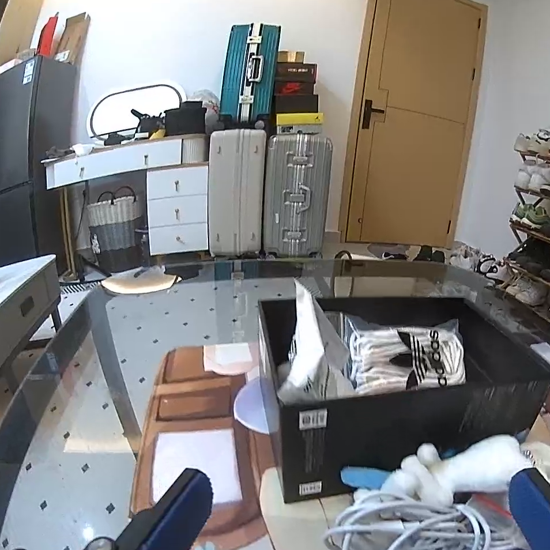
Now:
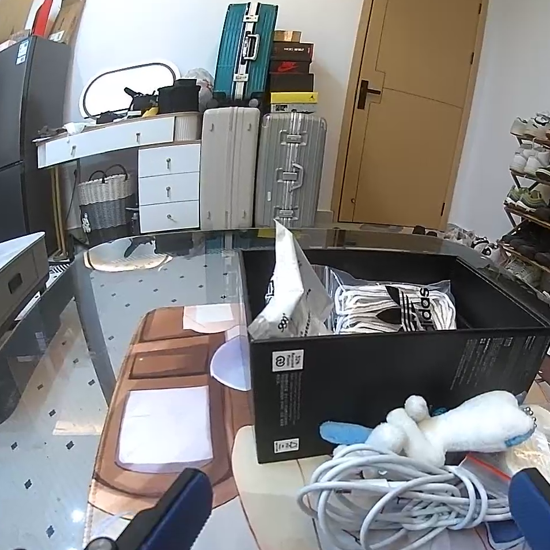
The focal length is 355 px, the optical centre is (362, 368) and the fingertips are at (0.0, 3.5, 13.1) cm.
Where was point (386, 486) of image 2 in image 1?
[402, 527]
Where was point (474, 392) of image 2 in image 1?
[480, 436]
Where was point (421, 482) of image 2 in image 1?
[433, 522]
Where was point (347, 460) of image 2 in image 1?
[367, 506]
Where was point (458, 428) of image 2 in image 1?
[465, 471]
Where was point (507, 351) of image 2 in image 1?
[510, 396]
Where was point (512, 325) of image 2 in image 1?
[515, 372]
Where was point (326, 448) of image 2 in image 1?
[345, 489]
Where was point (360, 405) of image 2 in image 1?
[375, 450]
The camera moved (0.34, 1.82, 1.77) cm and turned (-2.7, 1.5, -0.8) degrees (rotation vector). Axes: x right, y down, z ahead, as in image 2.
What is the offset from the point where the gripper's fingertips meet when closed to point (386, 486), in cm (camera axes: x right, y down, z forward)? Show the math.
In image 1: (402, 527)
Lens distortion: too large to triangulate
Depth ≈ 13.2 cm
Right of the camera ≈ 0.9 cm
Down from the camera ≈ 4.6 cm
Offset = (right, down, depth) − fingertips = (0.9, 4.6, 13.2) − (0.0, 3.5, 13.1) = (0.9, 1.1, 0.1) cm
Between the fingers? maybe
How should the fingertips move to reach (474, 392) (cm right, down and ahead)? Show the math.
In image 1: (480, 436)
Lens distortion: too large to triangulate
Depth ≈ 19.8 cm
Right of the camera ≈ 6.5 cm
Down from the camera ≈ 1.4 cm
Offset = (right, down, depth) − fingertips = (6.5, 1.4, 19.8) − (0.0, 3.5, 13.1) = (6.5, -2.1, 6.7) cm
Between the fingers? no
